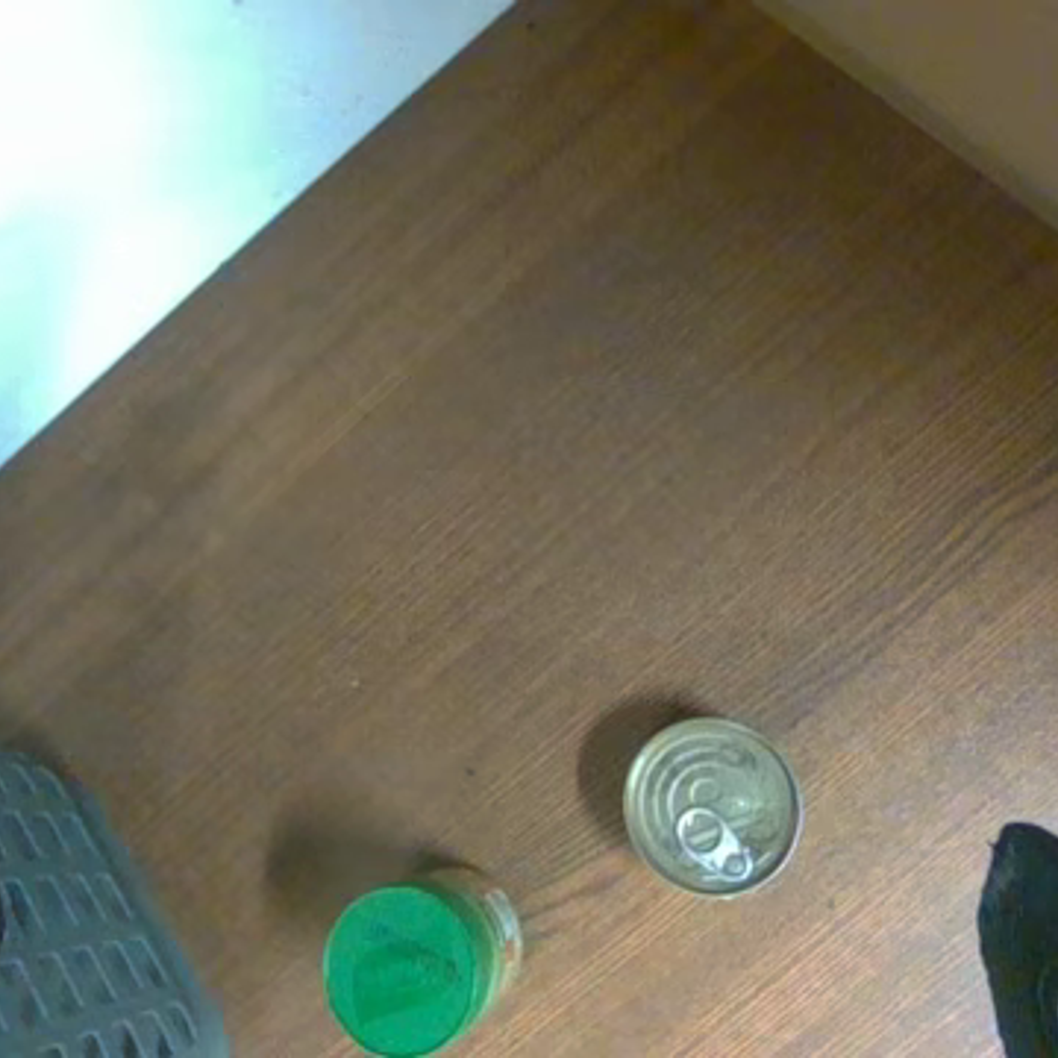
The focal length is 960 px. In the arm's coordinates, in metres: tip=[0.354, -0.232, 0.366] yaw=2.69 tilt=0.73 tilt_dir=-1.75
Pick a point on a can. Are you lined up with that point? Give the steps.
Can: pixel (709, 806)
Where the gripper would land, going straight down: (680, 807)
Offset right in the image ≈ 0.013 m
Offset up in the image ≈ 0.001 m
Image right, in the arm's axes = (cos(yaw), sin(yaw)) = (cos(2.69), sin(2.69)) = (-0.900, 0.436)
Image up, in the arm's axes = (-sin(yaw), cos(yaw)) = (-0.436, -0.900)
Move = offset right × image right + offset up × image up = 0.013 × (-0.900, 0.436) + 0.001 × (-0.436, -0.900) = (-0.012, 0.005) m
Goal = tip + move = (0.354, -0.232) + (-0.012, 0.005) = (0.342, -0.227) m
Length of the move = √((-0.012)² + 0.005²) = 0.013 m
Lined up (within 0.02 m)? 0.013 < 0.02, so yes
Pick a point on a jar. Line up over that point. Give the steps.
Jar: pixel (412, 962)
Where the gripper would land, going straight down: (680, 807)
Offset right in the image ≈ -0.104 m
Offset up in the image ≈ -0.060 m
Image right, in the arm's axes = (cos(yaw), sin(yaw)) = (cos(2.69), sin(2.69)) = (-0.900, 0.436)
Image up, in the arm's axes = (-sin(yaw), cos(yaw)) = (-0.436, -0.900)
Move = offset right × image right + offset up × image up = -0.104 × (-0.900, 0.436) + (-0.060) × (-0.436, -0.900) = (0.120, 0.009) m
Goal = tip + move = (0.354, -0.232) + (0.120, 0.009) = (0.474, -0.223) m
Length of the move = √(0.120² + 0.009²) = 0.120 m
Lined up before moving (within 0.02 m)? 0.120 ≥ 0.02, so no
